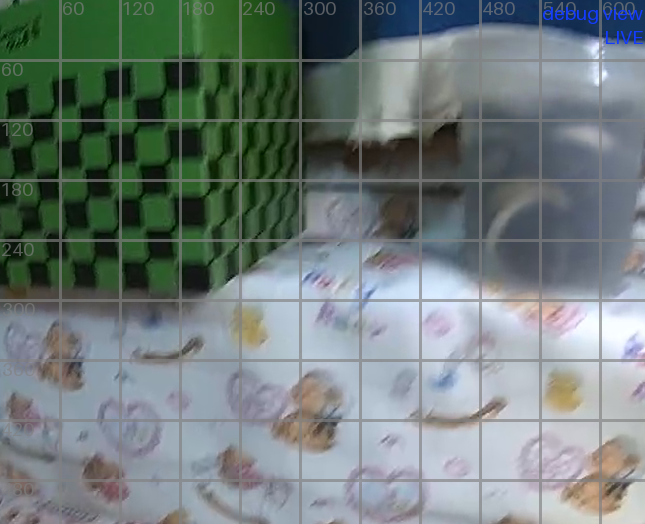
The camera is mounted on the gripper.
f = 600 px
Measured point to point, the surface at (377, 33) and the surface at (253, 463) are 20 centimeters apart.
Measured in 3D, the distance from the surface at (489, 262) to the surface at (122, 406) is 18 centimeters.
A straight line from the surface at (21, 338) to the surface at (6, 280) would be 4 centimeters long.
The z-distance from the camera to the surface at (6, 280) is 25 centimeters.
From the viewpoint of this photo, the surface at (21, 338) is 28 centimeters away.
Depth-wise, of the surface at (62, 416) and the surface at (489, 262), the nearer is the surface at (489, 262).
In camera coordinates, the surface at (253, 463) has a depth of 26 centimeters.
